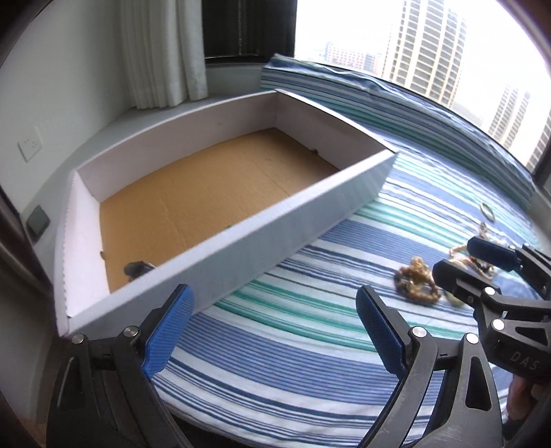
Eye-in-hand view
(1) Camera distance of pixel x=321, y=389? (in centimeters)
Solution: 17.3 cm
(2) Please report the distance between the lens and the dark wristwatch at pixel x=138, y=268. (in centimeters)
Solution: 20.1 cm
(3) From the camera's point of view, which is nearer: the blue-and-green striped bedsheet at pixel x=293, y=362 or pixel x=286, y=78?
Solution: The blue-and-green striped bedsheet at pixel x=293, y=362
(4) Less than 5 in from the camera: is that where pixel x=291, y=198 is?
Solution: No
